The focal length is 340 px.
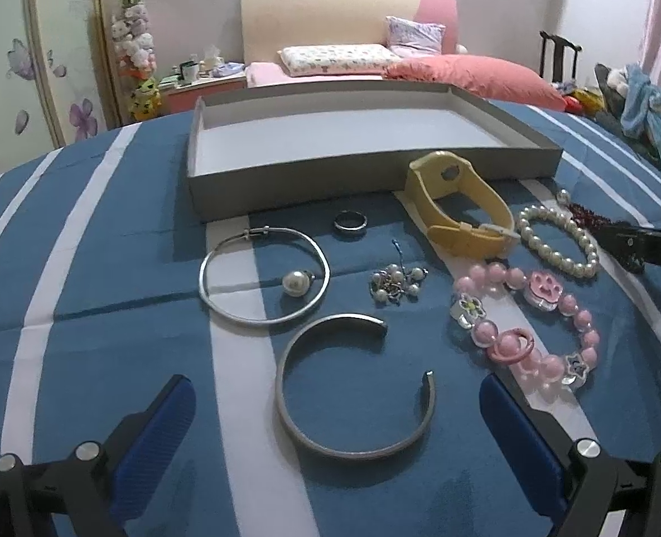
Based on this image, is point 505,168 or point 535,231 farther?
point 505,168

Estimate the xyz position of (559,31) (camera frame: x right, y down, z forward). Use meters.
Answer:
(2.011, -2.162, 1.986)

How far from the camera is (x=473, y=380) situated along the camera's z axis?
139mm

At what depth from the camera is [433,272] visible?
0.187 m

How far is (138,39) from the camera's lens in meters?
1.400

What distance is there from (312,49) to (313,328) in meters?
2.084

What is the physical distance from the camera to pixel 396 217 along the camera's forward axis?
22.3cm

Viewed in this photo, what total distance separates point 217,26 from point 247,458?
231.6 centimetres

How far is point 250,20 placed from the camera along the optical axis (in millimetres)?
1650

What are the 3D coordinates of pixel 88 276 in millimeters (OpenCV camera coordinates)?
(-155, 4, 180)

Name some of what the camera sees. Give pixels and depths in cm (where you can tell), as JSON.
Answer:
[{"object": "silver bangle", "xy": [263, 276]}, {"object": "grey tray", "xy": [375, 179], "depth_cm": 23.0}, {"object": "open silver cuff", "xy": [355, 385], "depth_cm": 13.8}, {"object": "small ring", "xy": [351, 222]}]

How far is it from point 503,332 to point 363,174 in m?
0.136

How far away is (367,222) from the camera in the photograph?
218 millimetres

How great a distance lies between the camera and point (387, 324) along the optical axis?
16.1 cm

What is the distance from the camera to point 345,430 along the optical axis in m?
0.124

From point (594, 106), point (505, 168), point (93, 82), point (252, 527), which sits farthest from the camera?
point (594, 106)

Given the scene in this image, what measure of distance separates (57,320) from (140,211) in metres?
0.106
